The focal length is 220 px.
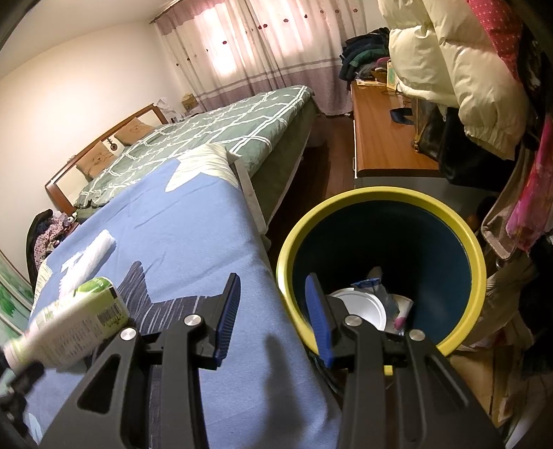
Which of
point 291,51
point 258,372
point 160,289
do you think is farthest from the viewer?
point 291,51

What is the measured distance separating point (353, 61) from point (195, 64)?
233.2 cm

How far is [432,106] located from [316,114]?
1.68m

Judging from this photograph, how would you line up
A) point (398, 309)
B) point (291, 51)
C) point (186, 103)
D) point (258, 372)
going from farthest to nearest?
point (186, 103) > point (291, 51) > point (398, 309) > point (258, 372)

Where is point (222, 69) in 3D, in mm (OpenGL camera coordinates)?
(-763, 2259, -2486)

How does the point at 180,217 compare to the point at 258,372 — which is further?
the point at 180,217

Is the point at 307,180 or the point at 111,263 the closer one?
the point at 111,263

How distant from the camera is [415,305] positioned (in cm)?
30.6

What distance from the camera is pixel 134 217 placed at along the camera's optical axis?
1.030 feet

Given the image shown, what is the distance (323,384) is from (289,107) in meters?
1.47

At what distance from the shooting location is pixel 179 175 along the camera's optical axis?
0.36 m

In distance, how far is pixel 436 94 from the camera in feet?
0.66

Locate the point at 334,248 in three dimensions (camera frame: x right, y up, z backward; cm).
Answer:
(8.6, -3.5, -31.2)

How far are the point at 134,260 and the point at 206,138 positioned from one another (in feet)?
3.98

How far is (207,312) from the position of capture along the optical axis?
0.09 m

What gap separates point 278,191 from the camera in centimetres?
111.3

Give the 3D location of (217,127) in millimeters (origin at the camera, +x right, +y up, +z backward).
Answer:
(-414, 684, -1389)

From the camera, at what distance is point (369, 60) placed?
1.46 meters

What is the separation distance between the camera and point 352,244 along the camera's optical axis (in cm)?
31.8

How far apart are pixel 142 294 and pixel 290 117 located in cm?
128.1

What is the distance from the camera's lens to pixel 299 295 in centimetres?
23.3

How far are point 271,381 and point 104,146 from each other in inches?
109.92

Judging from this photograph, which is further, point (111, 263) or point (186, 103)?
point (186, 103)
